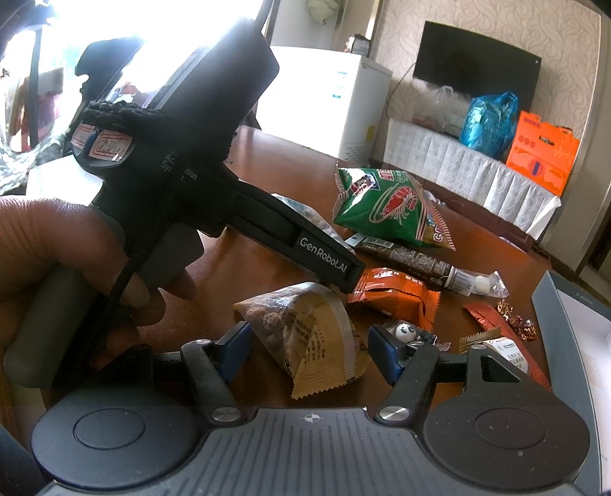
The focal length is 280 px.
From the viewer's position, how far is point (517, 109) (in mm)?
1406

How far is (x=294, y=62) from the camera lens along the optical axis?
1.81 meters

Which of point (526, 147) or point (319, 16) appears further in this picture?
point (319, 16)

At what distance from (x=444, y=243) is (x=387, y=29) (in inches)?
102.85

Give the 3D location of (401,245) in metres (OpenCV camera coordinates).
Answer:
(0.099, -0.015, 0.312)

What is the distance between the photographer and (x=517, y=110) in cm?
141.6

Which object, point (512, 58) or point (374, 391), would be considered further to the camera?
point (512, 58)

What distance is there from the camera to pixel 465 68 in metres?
1.58

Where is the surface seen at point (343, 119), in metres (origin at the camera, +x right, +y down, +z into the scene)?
(0.207, -0.981, 1.814)

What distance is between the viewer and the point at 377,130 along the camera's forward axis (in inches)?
87.09

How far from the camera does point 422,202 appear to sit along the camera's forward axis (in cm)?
30.7

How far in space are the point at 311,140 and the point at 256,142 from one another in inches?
61.93

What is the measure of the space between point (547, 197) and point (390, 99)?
1532mm

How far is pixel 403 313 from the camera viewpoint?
20.7cm

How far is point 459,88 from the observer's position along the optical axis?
1.69 m

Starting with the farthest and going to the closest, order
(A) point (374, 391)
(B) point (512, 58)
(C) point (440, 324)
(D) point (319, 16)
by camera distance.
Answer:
(D) point (319, 16) → (B) point (512, 58) → (C) point (440, 324) → (A) point (374, 391)

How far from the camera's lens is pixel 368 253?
0.29 meters

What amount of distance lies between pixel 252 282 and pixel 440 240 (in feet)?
0.70

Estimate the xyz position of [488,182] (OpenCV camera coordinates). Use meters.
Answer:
(1.154, -0.506, 1.561)

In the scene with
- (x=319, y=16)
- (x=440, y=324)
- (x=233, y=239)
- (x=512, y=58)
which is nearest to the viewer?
(x=440, y=324)

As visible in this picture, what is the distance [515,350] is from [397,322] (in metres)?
0.10

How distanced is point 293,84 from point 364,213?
2095 millimetres
